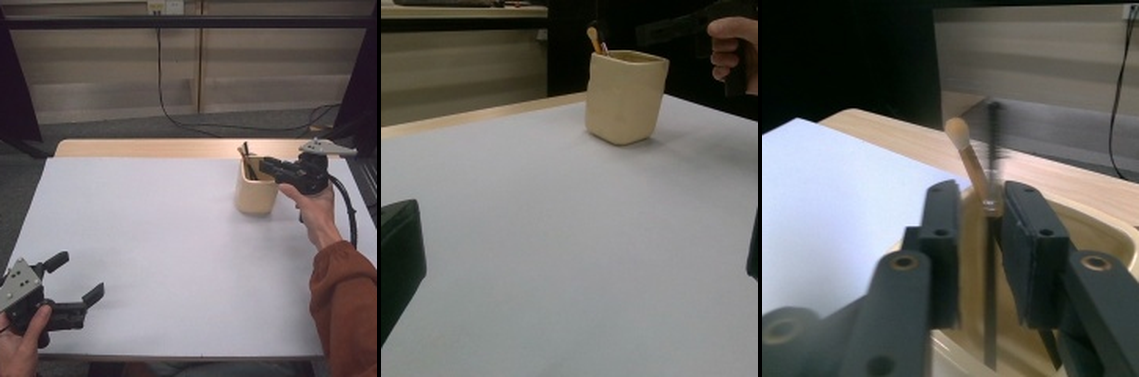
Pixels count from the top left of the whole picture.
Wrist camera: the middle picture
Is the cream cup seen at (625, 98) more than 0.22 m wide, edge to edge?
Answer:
no
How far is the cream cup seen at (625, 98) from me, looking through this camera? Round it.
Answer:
around 0.43 m
